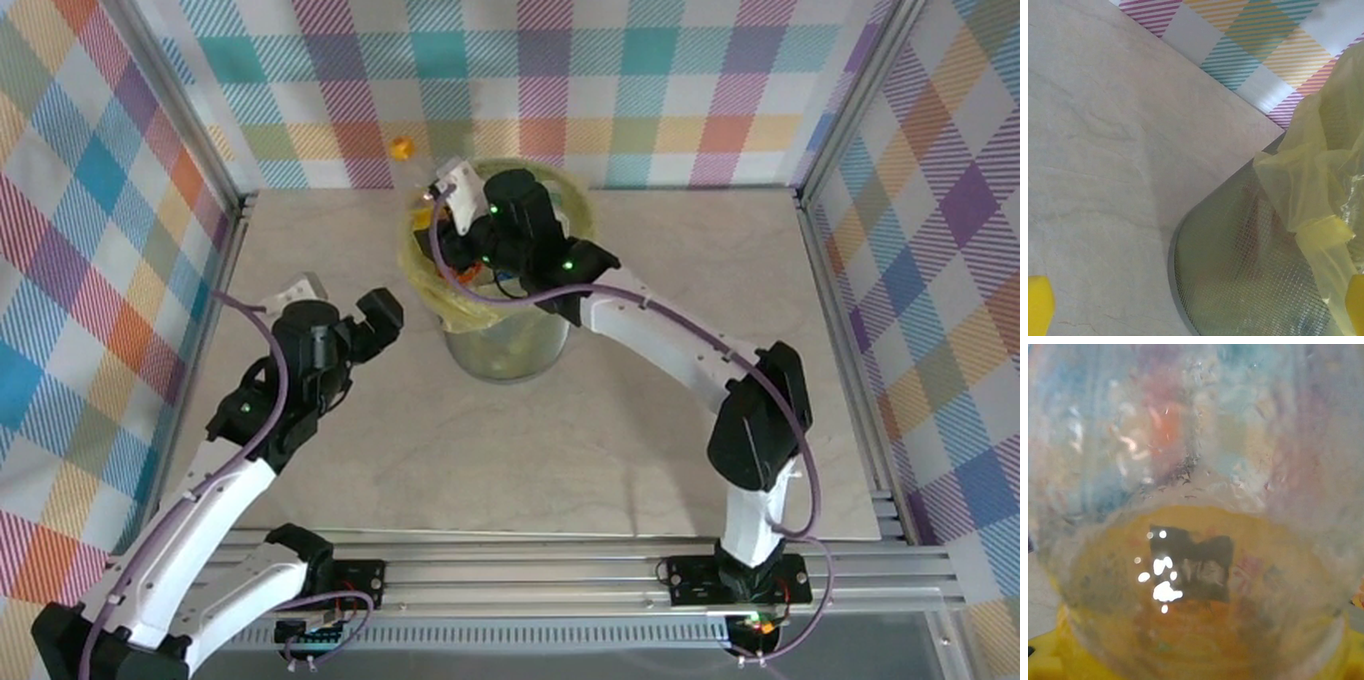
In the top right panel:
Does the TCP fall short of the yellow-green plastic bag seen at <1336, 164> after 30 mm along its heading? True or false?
true
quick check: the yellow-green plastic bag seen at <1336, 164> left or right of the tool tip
right
